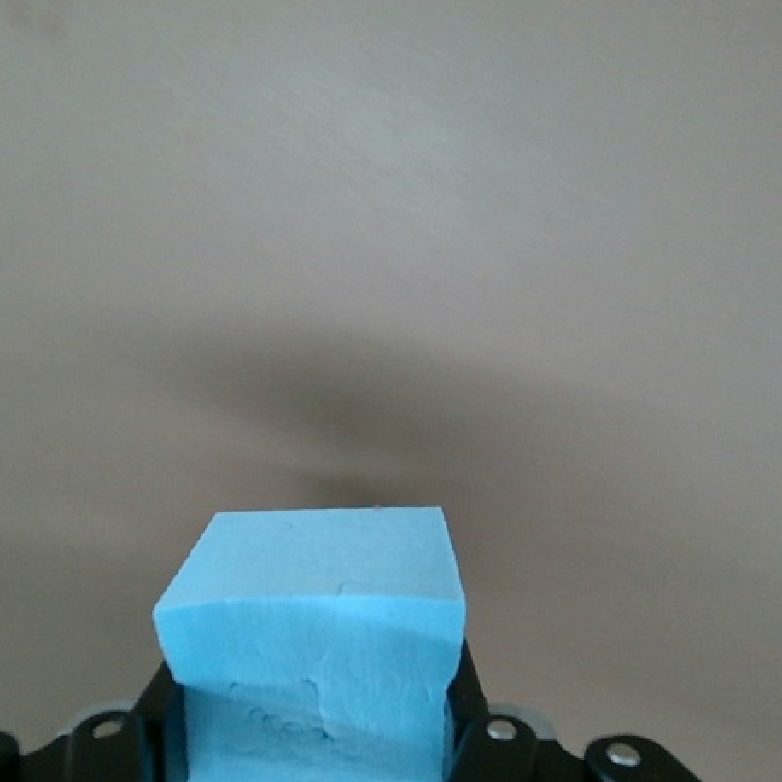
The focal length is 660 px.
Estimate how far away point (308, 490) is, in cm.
30.5
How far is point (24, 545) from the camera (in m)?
0.314
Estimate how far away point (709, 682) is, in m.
0.326
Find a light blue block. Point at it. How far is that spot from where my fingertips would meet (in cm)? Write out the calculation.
Where the fingertips would meet: at (322, 667), depth ≈ 16.4 cm
Light blue block: at (311, 624), depth ≈ 13.2 cm
Ahead = object depth - fingertip depth = 13.2 - 16.4 = -3.2 cm
Right of the fingertips ≈ 0.0 cm
Down from the fingertips ≈ -2.1 cm
Distance = √(ahead² + right² + down²) = √((-3.2)² + 0.0² + (-2.1)²) = 3.8 cm
